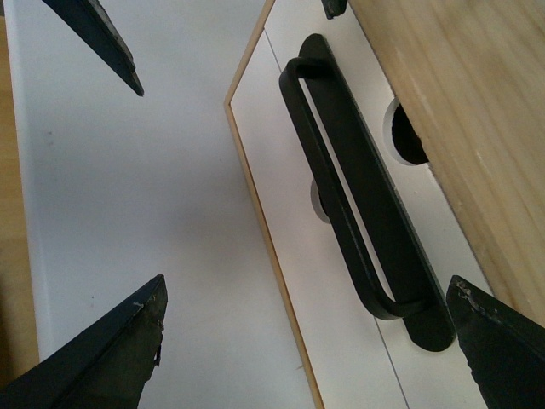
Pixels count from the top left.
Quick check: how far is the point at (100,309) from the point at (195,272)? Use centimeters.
8 cm.
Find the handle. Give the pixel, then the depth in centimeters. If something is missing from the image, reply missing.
(366,196), 20 cm
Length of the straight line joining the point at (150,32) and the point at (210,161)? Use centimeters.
18 cm.
